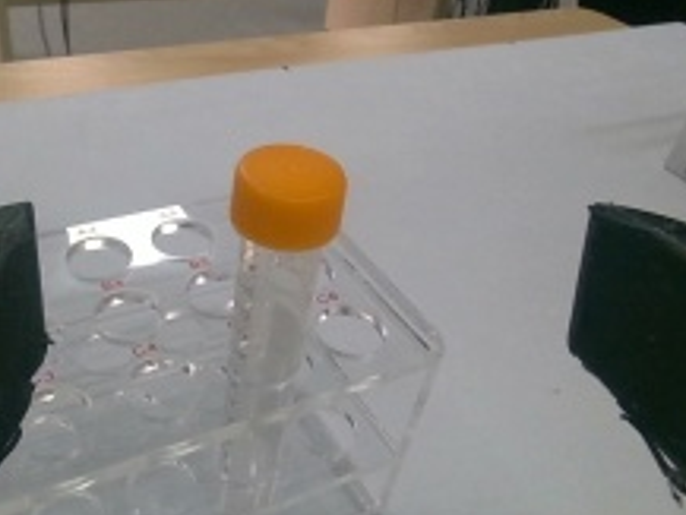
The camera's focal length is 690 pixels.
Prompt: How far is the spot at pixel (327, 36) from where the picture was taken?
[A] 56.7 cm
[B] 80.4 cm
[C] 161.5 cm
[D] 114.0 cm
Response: A

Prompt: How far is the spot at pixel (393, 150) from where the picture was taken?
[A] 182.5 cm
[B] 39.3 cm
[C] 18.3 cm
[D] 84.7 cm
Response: B

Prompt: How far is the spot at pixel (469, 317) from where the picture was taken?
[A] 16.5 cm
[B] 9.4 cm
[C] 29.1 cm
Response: C

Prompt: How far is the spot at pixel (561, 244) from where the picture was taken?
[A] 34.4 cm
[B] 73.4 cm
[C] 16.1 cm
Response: A

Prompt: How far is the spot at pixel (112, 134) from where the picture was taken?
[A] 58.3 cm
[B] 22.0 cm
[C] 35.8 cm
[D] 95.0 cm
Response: C

